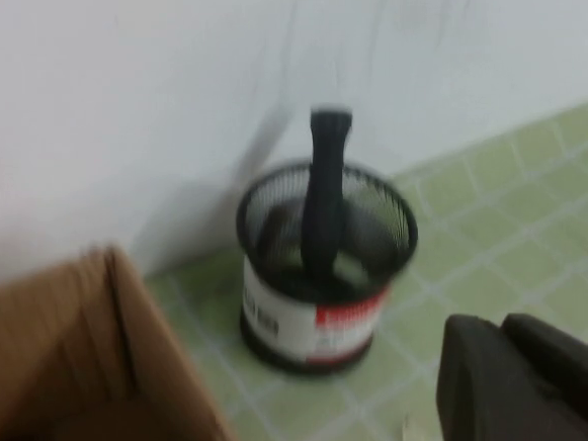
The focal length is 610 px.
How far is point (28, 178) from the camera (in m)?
0.299
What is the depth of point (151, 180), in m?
0.337
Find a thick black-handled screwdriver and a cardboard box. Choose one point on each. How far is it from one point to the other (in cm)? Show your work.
Thick black-handled screwdriver: at (325, 183), depth ≈ 31.3 cm
Cardboard box: at (63, 365), depth ≈ 29.4 cm
Offset across the image ≈ 15.5 cm
Depth offset = 31.3 - 29.4 = 1.9 cm
Straight-line distance = √(offset across the image² + depth offset²) = √(15.5² + 1.9²) = 15.6 cm
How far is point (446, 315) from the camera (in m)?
0.379
